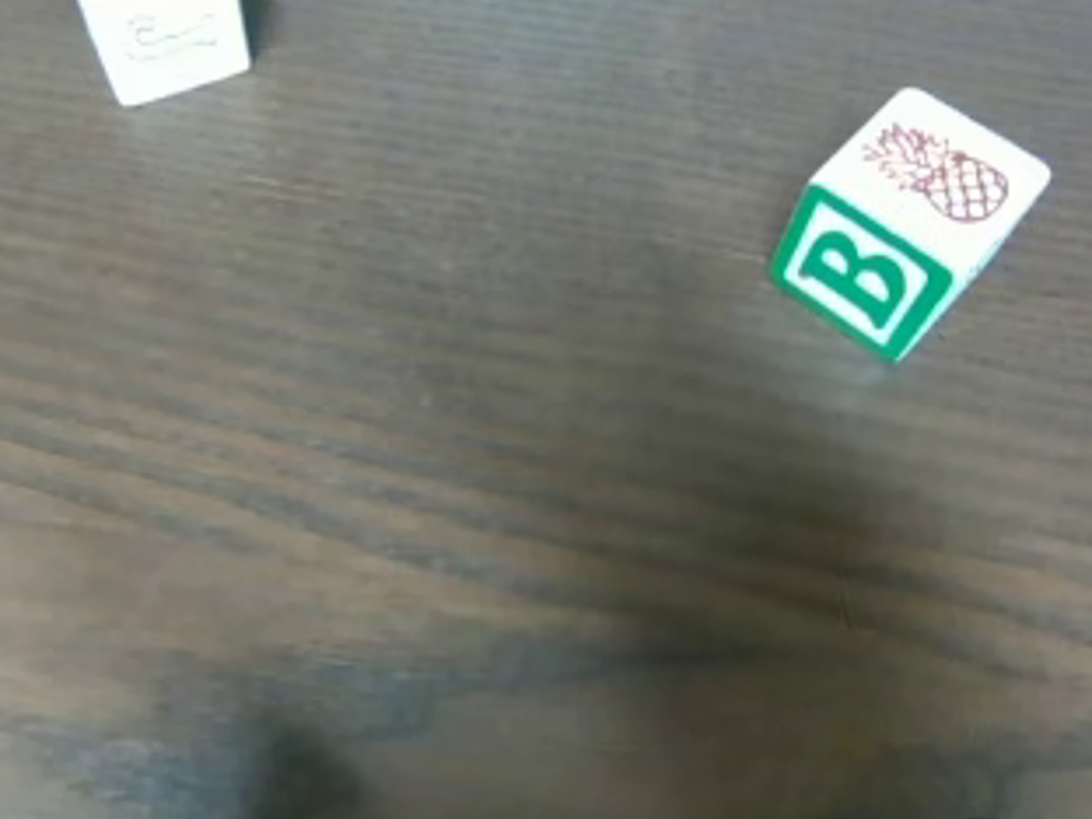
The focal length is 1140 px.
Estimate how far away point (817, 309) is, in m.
0.217
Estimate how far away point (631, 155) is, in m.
0.236
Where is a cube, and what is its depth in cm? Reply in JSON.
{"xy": [929, 183], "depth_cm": 19.2}
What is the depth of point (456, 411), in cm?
21.1
